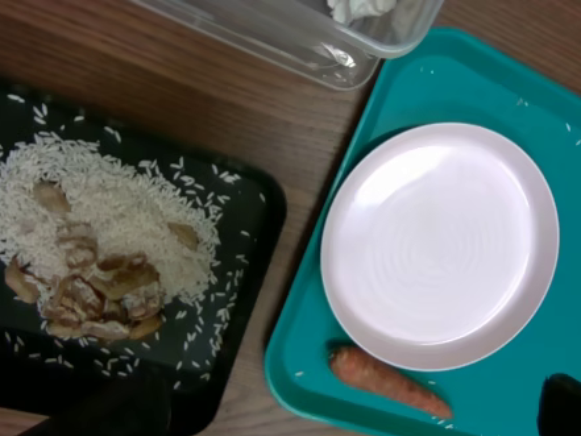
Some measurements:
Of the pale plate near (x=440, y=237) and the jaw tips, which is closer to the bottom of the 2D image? The jaw tips are closer to the bottom edge than the pale plate near (x=440, y=237).
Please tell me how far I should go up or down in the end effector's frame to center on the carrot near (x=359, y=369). For the arm to point straight at the carrot near (x=359, y=369), its up/down shift in the gripper frame is 15 cm down.
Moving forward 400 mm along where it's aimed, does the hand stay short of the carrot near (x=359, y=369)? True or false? False.
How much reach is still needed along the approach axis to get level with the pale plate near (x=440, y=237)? Still 23 cm.
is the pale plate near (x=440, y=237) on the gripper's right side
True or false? True.
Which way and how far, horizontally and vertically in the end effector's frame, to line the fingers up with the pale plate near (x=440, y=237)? Move the gripper 7 cm to the right and 7 cm down.
